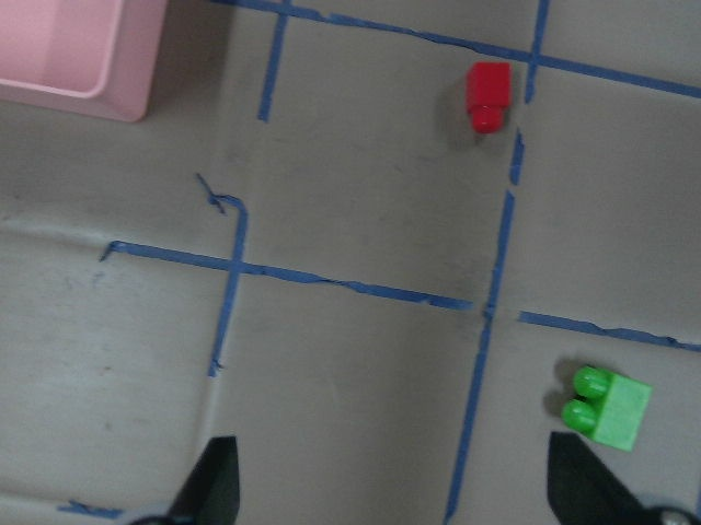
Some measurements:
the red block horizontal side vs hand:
Right.
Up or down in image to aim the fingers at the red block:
Up.
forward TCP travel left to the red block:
30 cm.
